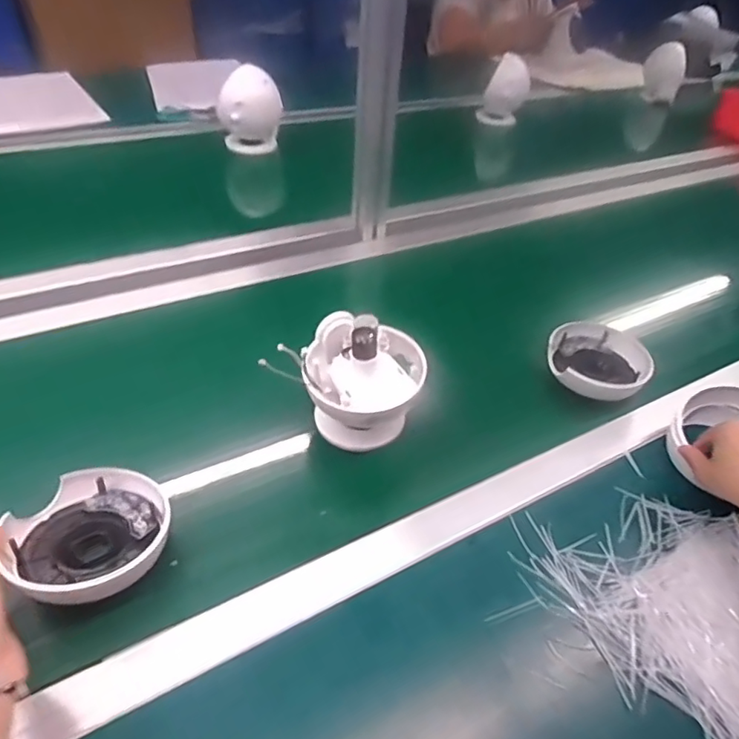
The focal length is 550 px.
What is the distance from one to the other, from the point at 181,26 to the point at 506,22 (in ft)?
4.00

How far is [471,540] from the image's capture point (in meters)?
0.47

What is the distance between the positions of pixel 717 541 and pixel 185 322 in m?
1.04

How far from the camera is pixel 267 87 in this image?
40.24 inches

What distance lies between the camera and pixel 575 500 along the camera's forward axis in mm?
512

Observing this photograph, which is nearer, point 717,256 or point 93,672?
point 93,672

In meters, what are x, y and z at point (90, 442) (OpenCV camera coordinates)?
(-0.557, 0.149, 1.124)

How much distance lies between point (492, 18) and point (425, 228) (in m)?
0.91

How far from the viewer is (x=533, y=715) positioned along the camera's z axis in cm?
37.4

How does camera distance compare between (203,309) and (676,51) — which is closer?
(203,309)

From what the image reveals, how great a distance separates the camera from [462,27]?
68.96 inches

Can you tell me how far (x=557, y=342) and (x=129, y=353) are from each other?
0.87m

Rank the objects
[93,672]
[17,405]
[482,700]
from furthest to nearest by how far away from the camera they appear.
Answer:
1. [17,405]
2. [93,672]
3. [482,700]

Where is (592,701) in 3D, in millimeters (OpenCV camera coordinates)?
(165, 246, 383)

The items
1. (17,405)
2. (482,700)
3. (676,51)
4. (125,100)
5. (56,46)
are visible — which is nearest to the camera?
(482,700)

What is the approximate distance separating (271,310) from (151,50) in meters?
1.49

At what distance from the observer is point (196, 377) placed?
121.8cm

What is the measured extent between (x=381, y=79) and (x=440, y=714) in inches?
27.87

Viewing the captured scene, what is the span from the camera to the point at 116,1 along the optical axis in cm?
206.8

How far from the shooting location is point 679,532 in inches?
19.35

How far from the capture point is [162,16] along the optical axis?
2.15 m

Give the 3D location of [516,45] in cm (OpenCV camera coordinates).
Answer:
(45.5, -98.7, 175.2)

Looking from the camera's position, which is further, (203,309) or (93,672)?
(203,309)
